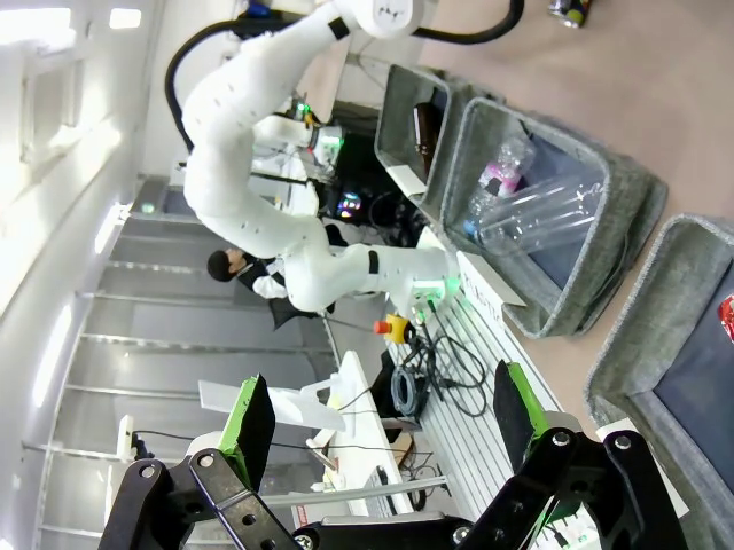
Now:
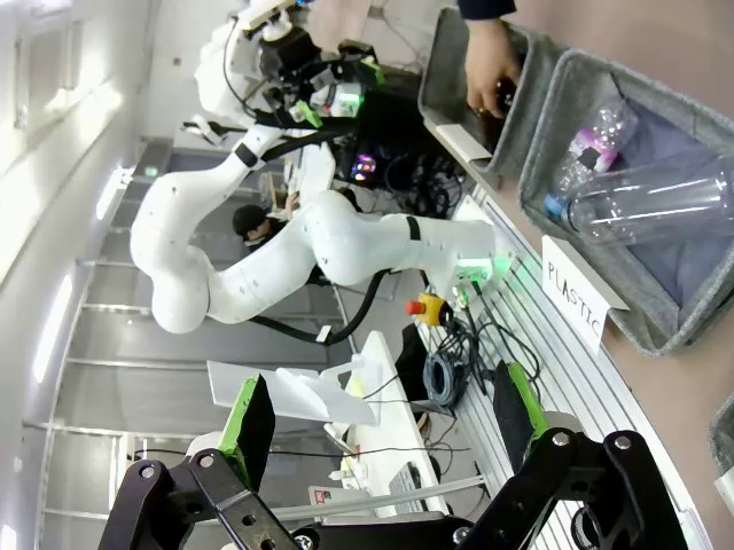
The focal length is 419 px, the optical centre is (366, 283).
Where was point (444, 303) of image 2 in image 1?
[408, 322]
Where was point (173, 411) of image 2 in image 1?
[168, 439]
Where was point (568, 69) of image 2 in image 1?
[475, 114]
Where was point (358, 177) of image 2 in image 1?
[344, 214]
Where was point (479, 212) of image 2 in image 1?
[435, 240]
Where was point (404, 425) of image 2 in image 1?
[374, 434]
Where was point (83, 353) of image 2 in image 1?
[81, 380]
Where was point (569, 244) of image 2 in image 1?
[482, 258]
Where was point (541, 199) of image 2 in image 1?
[461, 224]
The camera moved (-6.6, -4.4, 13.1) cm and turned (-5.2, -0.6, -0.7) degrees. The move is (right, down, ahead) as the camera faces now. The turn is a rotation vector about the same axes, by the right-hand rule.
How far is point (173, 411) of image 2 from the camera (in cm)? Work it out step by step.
In image 1: (168, 439)
Lens distortion: too large to triangulate
Depth by eye ≈ 277.6 cm
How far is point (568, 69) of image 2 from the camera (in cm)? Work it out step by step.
In image 1: (475, 114)
Lens distortion: too large to triangulate
Depth by eye ≈ 39.5 cm
